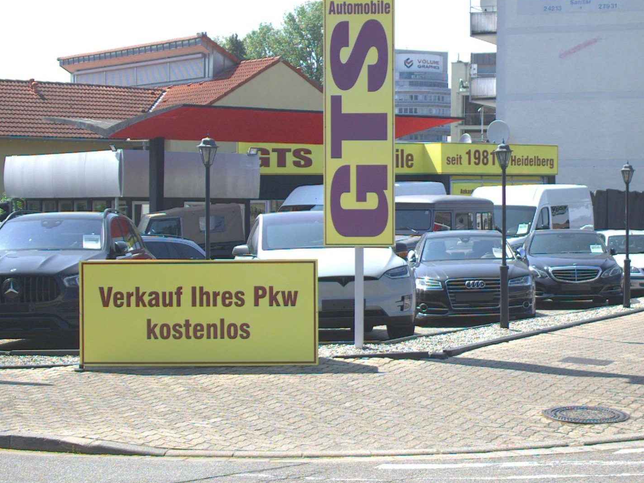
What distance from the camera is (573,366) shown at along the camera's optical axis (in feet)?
50.1

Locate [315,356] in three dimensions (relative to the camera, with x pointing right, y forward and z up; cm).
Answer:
(-6, 1552, -113)

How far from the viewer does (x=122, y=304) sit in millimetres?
15587

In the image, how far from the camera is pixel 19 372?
15.7m

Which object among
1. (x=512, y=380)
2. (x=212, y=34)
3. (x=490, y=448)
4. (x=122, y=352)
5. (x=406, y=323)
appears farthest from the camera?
(x=212, y=34)

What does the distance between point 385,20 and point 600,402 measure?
4.87m

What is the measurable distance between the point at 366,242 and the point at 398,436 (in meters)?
4.26

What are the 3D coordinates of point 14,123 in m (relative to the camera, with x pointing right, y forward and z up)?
(-10.61, 53.91, 4.03)

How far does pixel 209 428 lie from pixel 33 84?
1830 inches

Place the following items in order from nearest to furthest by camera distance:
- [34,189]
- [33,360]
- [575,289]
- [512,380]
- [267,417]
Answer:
[267,417]
[512,380]
[33,360]
[575,289]
[34,189]

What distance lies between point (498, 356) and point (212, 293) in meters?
3.01

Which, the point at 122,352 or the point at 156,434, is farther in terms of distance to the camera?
the point at 122,352

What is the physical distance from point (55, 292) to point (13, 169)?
37142 mm

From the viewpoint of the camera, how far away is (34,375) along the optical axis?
15.5m

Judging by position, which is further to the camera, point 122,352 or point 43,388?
point 122,352

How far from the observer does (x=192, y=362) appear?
15.6 metres

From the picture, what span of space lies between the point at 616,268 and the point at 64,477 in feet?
61.5

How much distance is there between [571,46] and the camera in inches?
2550

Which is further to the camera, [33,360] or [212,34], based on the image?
[212,34]

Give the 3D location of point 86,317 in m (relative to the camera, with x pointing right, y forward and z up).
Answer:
(-2.74, 18.12, -0.88)

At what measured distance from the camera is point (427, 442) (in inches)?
472

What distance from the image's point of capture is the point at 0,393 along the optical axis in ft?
46.9

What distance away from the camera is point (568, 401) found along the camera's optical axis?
44.2 ft
